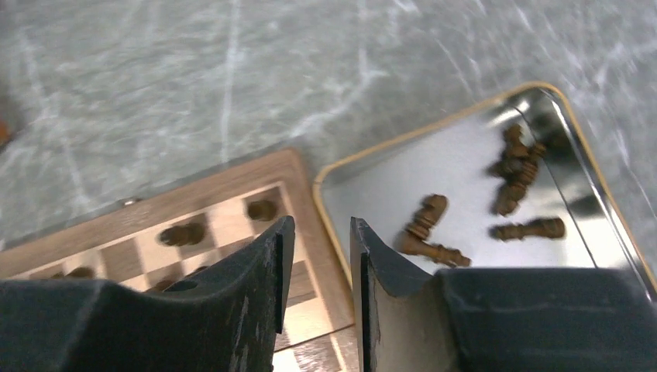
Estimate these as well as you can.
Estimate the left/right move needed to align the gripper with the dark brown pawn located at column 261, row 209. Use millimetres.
Something like 50 millimetres left.
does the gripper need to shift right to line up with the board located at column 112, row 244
No.
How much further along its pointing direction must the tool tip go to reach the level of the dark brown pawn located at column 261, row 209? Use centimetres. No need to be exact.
I'd say 7 centimetres.
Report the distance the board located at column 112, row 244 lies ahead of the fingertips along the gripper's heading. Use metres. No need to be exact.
0.05 metres forward.
